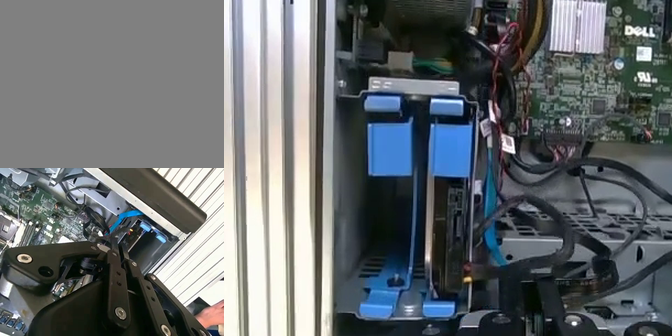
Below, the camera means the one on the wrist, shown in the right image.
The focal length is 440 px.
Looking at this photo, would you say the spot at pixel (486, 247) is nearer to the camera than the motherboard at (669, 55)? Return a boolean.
True
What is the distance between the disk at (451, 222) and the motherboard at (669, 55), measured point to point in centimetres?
That's roughly 24.9 centimetres.
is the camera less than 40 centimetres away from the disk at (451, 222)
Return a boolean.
True
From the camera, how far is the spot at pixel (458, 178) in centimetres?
About 22.4 centimetres from the camera.
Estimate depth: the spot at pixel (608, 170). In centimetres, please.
It's roughly 36.9 centimetres from the lens.
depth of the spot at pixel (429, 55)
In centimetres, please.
Roughly 34.2 centimetres.
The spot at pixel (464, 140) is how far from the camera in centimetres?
21.5 centimetres, roughly.
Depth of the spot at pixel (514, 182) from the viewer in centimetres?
36.7 centimetres from the camera.
